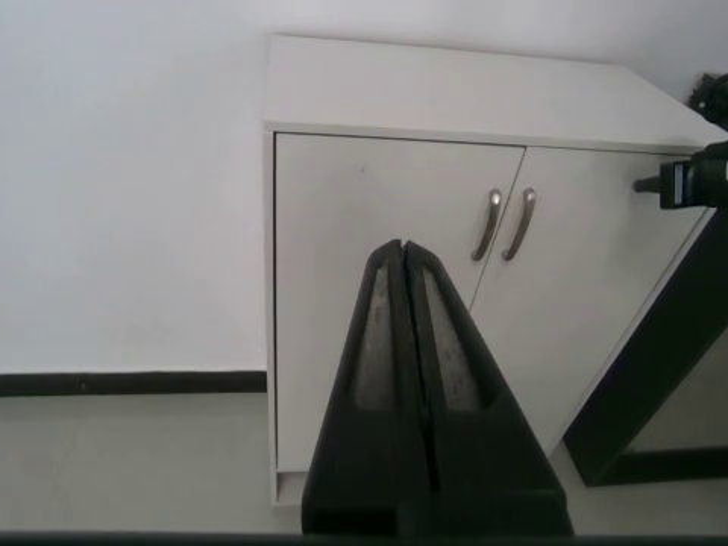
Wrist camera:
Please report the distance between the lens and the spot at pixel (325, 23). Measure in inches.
27.1
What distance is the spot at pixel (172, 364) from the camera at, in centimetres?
108.0
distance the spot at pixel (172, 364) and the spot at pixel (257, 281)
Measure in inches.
12.1
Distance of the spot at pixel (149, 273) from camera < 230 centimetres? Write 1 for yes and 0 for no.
1
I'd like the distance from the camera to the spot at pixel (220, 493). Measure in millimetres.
987
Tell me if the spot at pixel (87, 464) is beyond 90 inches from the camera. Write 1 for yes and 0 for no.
0
